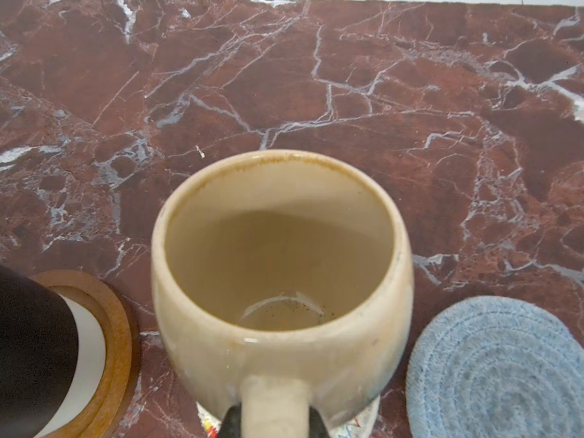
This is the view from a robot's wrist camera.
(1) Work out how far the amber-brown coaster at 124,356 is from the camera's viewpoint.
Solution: Around 17.2 centimeters
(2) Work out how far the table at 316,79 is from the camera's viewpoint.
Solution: Around 26.2 centimeters
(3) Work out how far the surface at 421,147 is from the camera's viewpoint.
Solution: Around 23.7 centimeters
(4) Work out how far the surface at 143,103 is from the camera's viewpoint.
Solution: Around 25.6 centimeters
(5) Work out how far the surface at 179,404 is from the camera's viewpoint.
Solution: Around 17.3 centimeters
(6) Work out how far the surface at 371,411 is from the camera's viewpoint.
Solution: Around 16.9 centimeters
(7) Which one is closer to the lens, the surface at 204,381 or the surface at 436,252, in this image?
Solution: The surface at 204,381
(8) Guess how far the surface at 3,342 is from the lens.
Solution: Around 10.2 centimeters
